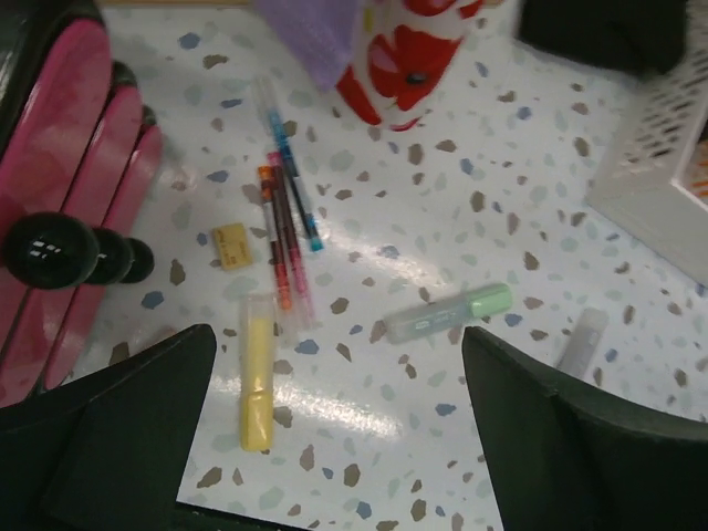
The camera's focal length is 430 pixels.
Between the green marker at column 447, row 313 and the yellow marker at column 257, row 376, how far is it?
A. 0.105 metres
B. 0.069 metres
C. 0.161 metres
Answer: C
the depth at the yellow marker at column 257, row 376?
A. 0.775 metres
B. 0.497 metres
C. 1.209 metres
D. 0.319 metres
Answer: D
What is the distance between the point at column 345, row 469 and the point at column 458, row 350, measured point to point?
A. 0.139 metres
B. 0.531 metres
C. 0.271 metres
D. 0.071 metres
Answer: A
